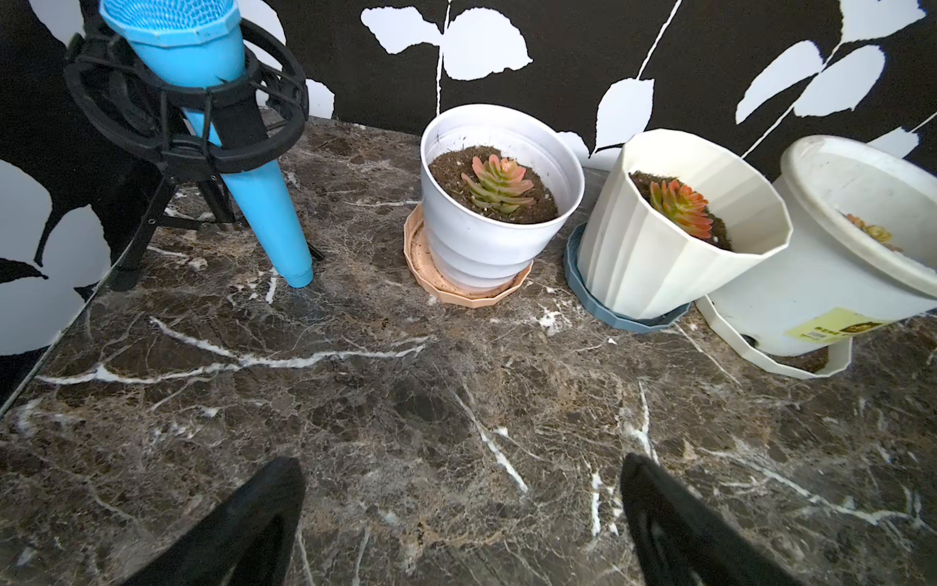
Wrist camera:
Work out how far left or right the pink-green succulent at (502, 184) is from the claw. No need to be exact.
Answer:
right: 0.03m
After going 0.5m forward, am I still short of the pink-green succulent at (502, 184)? True or false?
Answer:
false
